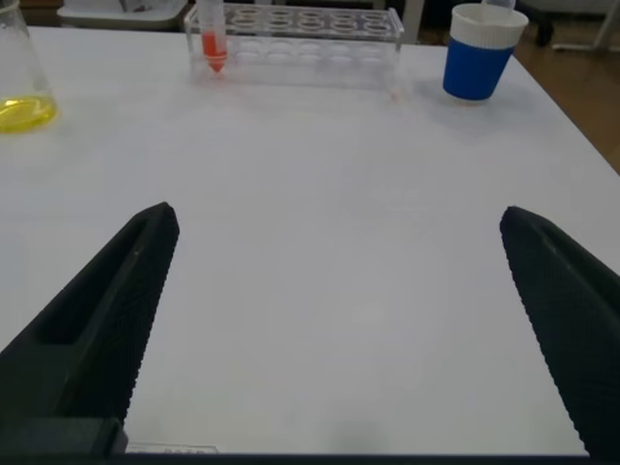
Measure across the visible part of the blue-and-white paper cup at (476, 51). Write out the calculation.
Actual size ≈ 6.4 cm
Endpoints: (449, 48), (509, 56)
Size in the image = √((509 − 449)² + (56 − 48)²) = 61 px
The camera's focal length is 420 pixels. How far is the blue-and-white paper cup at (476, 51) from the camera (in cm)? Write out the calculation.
Distance = focal length × actual size / size in the image = 420 × 6.4 / 61 = 44.1 cm
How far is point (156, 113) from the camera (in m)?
0.452
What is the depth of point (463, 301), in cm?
28.5
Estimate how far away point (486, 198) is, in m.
0.367
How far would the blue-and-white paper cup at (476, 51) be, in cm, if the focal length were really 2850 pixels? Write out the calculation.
Distance = focal length × actual size / size in the image = 2850 × 6.4 / 61 = 299.0 cm
